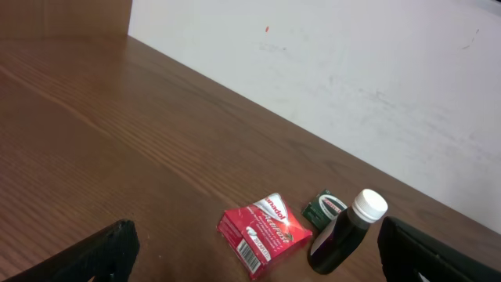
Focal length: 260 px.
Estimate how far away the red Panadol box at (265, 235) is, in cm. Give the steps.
Physical size ≈ 6.2 cm
Opposite edges: (245, 207), (280, 254)
Size in the image = √((280 − 245)² + (254 − 207)²) = 59 px
Depth = focal length × physical size ÷ size in the image = 260 × 6.2 ÷ 59 = 27.3 cm
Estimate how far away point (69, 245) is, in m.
0.222
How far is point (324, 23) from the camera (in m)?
0.523
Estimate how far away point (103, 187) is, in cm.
28.3
